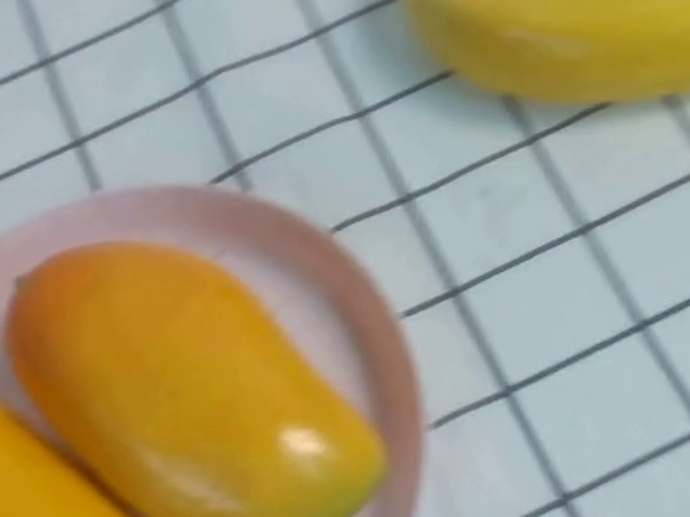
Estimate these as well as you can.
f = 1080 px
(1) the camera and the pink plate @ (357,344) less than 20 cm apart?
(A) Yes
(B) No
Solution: B
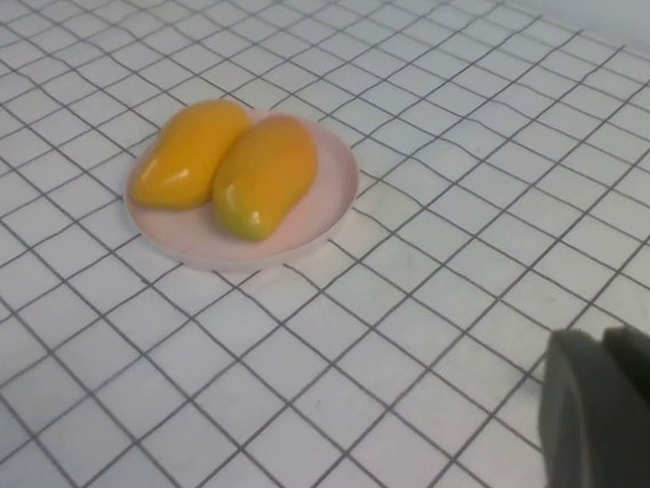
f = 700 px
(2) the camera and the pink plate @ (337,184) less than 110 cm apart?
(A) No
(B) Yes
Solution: B
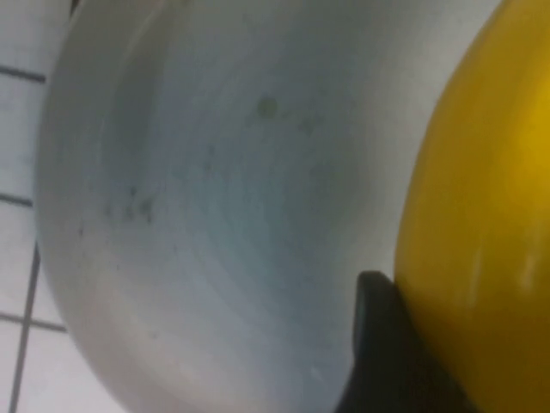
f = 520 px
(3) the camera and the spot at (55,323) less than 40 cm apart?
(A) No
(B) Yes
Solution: B
